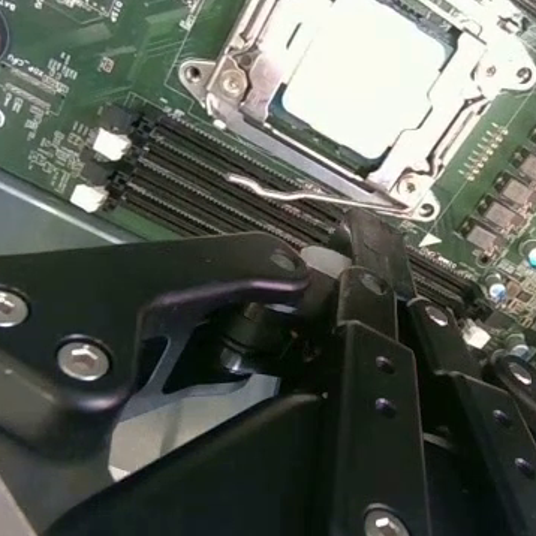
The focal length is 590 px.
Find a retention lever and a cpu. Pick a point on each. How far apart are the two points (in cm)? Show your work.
Retention lever: pixel (300, 195), depth ≈ 21.4 cm
Cpu: pixel (366, 69), depth ≈ 18.9 cm
Difference in the image plane ≈ 4.3 cm
Depth difference = 21.4 − 18.9 = 2.5 cm
Distance = √(difference in the image plane² + depth difference²) = √(4.3² + 2.5²) = 5.0 cm
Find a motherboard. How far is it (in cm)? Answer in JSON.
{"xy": [45, 69], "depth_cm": 19.4}
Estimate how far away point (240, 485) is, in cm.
6.9
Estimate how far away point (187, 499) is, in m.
0.064
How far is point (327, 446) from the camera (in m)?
0.076
